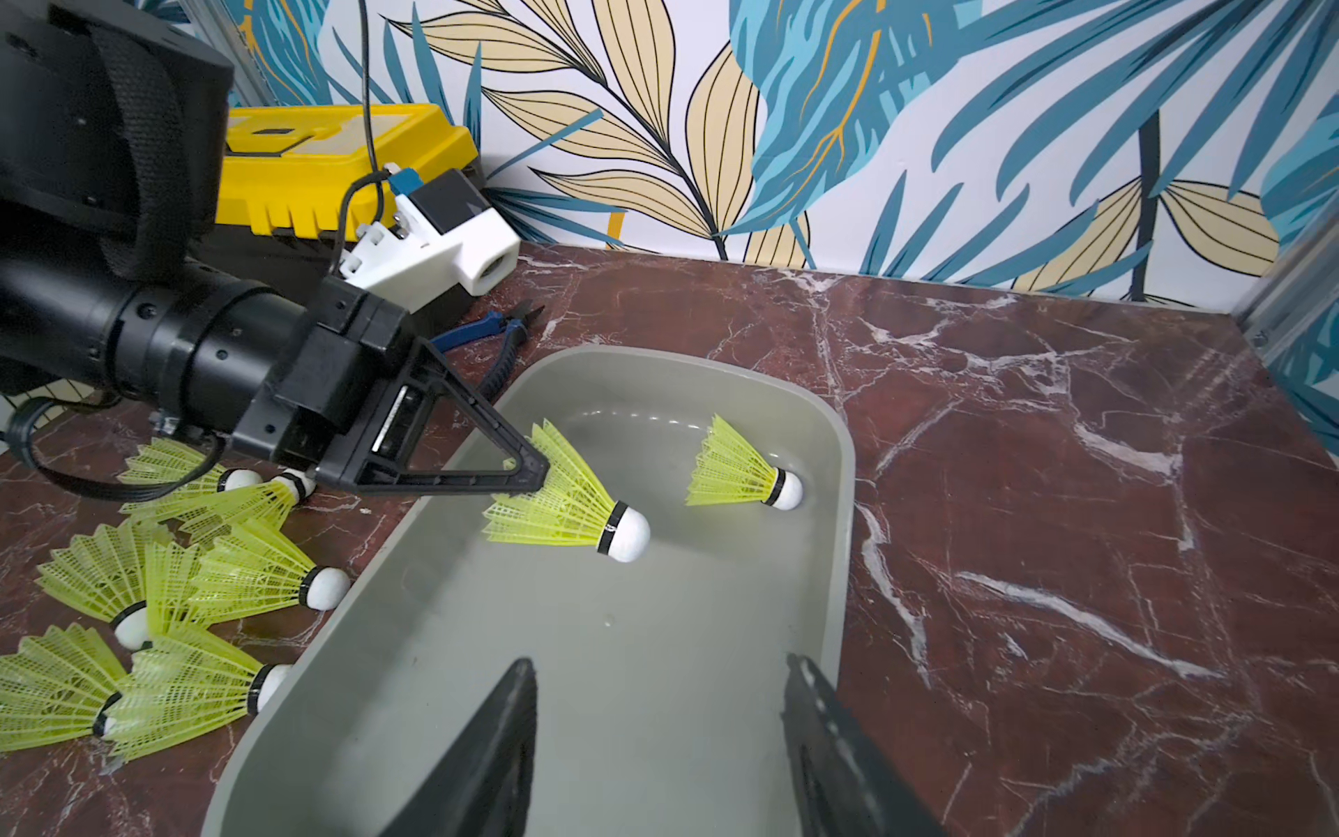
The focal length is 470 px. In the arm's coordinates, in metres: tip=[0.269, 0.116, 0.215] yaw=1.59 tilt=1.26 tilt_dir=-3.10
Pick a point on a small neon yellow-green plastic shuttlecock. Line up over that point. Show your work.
Small neon yellow-green plastic shuttlecock: pixel (197, 684)
Where the gripper would land: (690, 830)
Offset right in the picture ≈ -0.291 m
Offset up in the picture ≈ 0.060 m
Picture right, in the arm's axes = (cos(yaw), sin(yaw)) = (cos(1.59), sin(1.59)) = (-0.019, 1.000)
Picture up, in the arm's axes = (-sin(yaw), cos(yaw)) = (-1.000, -0.019)
Move = offset right * picture right + offset up * picture up = -0.291 * (-0.019, 1.000) + 0.060 * (-1.000, -0.019) = (-0.054, -0.292) m
New position = tip + move = (0.269, 0.116) + (-0.054, -0.292) = (0.215, -0.176) m
Distance to move = sqrt((-0.054)^2 + (-0.292)^2) = 0.297 m
Lined up already (within 0.02 m)? 0.297 >= 0.02, so no
